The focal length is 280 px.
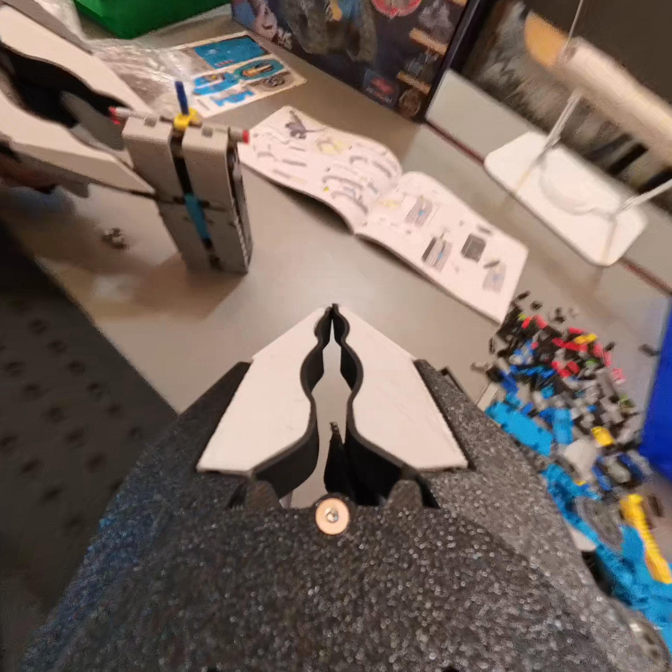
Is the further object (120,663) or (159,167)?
(159,167)

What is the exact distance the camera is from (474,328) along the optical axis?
29.4 cm

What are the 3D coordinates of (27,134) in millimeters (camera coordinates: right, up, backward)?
(-163, 107, -149)

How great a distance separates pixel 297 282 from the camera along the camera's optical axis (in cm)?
27.5

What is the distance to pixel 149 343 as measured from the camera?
8.91 inches

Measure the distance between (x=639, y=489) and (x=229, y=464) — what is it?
1.232ft

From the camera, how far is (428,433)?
0.071 m

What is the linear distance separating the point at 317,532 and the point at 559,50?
45.9 centimetres

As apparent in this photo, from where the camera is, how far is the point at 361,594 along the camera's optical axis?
4.2 cm

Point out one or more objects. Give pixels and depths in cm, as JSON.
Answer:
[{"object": "kit box", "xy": [382, 43], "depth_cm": 35.9}, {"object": "assembly", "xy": [203, 203], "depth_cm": 19.3}]

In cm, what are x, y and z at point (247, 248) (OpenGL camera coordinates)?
(-7.9, 7.8, -25.1)

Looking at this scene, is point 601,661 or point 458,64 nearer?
point 601,661

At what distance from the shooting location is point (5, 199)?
0.247 m

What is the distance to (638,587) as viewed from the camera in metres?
0.210

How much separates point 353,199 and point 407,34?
22.7cm

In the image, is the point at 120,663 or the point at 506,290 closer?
the point at 120,663

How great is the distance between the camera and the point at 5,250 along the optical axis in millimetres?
219

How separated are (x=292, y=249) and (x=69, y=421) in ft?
0.715
